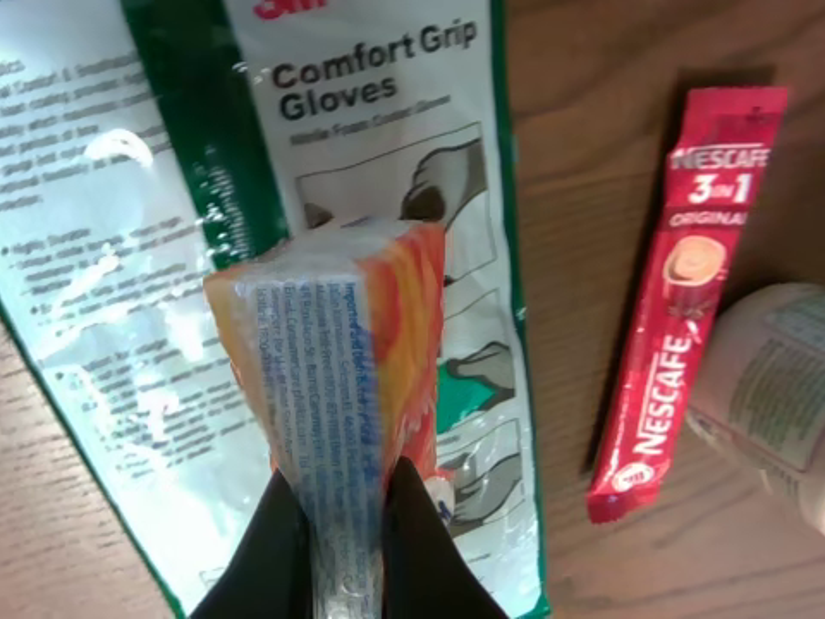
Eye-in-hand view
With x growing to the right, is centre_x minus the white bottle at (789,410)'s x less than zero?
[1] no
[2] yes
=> [2] yes
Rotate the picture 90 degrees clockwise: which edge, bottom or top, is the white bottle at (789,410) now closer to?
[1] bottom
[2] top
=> [1] bottom
